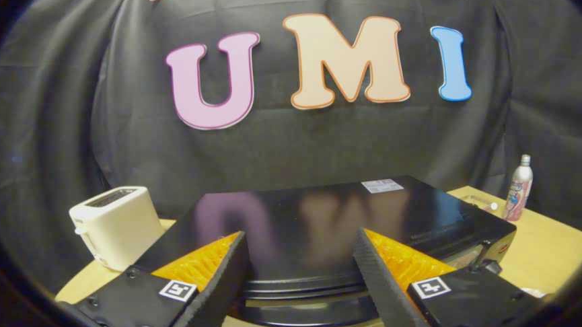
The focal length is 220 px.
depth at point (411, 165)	59.8 centimeters
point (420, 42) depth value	49.7 centimeters
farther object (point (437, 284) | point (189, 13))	point (189, 13)
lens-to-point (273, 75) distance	53.0 centimeters
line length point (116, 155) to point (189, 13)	58.2 centimeters
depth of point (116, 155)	58.1 centimeters
